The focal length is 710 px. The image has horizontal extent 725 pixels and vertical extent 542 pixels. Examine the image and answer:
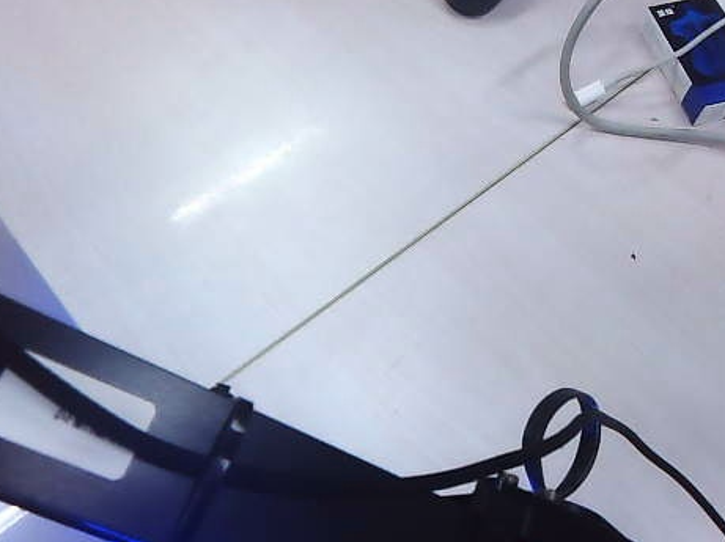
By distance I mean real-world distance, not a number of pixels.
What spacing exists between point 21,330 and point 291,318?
28.6 centimetres

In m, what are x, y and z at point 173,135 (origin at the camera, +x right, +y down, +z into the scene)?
(-0.128, -0.092, 0.505)

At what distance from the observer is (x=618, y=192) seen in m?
0.474

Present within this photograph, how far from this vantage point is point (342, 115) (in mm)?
510

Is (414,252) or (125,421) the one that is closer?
(125,421)

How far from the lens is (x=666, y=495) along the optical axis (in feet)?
1.254

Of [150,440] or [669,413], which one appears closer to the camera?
[150,440]

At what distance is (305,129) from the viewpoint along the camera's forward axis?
19.89 inches

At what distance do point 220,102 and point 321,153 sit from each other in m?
0.083

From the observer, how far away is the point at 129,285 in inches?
17.85

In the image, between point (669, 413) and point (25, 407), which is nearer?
point (25, 407)

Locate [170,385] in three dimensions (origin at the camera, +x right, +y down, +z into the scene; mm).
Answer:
(-42, 25, 161)

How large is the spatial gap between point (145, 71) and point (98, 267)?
158mm

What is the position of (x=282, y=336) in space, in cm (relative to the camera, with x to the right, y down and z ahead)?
(-4.8, 4.0, 43.5)

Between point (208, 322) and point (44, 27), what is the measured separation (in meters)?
0.276

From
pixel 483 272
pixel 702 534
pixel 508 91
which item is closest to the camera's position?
pixel 702 534

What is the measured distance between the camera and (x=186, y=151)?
499 mm

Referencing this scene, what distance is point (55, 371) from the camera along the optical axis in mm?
154

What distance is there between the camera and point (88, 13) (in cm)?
56.0

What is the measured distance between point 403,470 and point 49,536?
88.0cm

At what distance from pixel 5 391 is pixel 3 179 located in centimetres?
38.7

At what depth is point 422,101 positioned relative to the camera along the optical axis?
0.514 meters

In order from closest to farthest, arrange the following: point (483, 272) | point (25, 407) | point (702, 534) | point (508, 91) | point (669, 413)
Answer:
point (25, 407) < point (702, 534) < point (669, 413) < point (483, 272) < point (508, 91)
